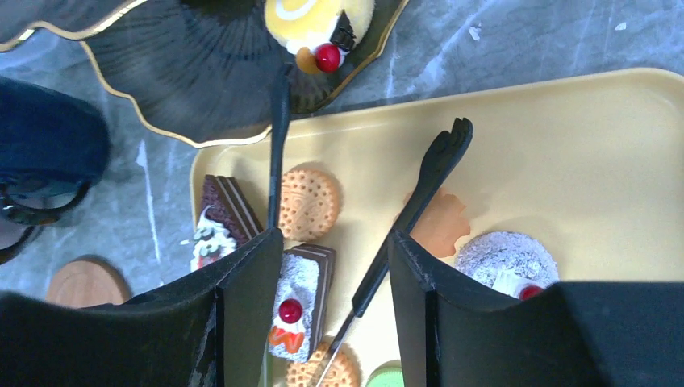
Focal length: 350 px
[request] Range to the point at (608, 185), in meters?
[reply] It's roughly 0.192 m from the lens.
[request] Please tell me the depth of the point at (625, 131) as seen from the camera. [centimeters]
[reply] That's 18.9 cm.
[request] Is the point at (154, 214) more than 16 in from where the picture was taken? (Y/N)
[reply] N.
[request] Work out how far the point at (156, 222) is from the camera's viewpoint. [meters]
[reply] 0.278 m, roughly.
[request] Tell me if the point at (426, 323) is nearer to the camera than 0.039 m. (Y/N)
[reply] N.
